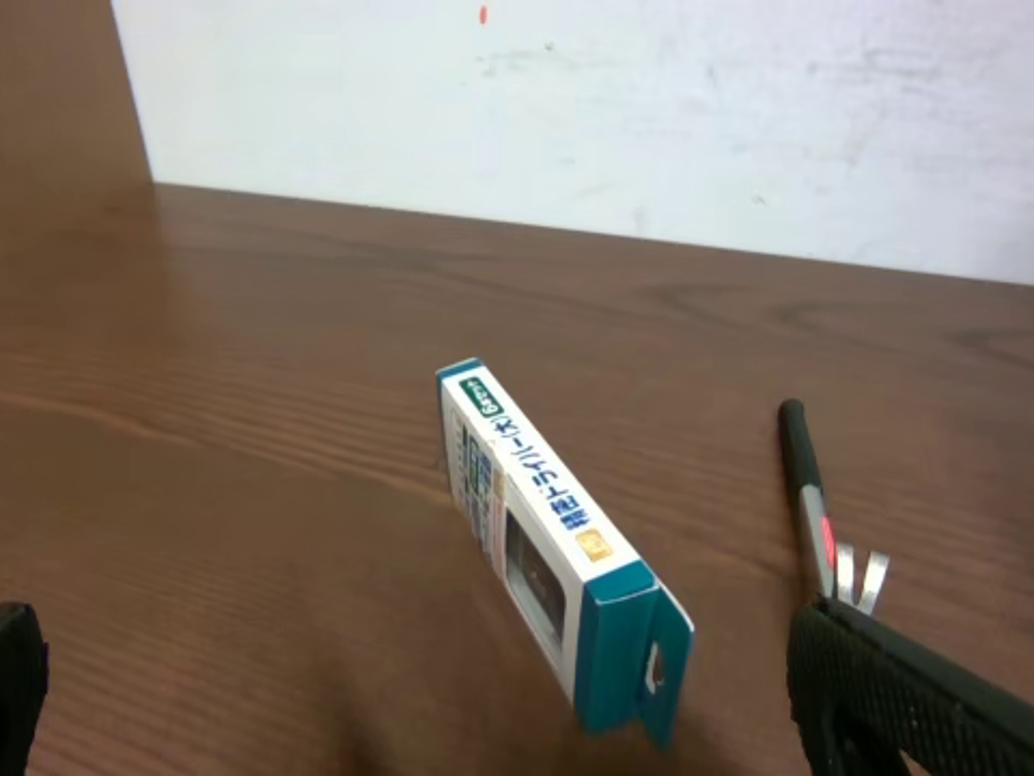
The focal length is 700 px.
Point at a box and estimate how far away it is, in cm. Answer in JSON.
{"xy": [606, 617], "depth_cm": 20.7}
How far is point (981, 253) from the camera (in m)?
0.523
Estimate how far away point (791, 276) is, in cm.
54.1
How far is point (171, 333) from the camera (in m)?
0.480
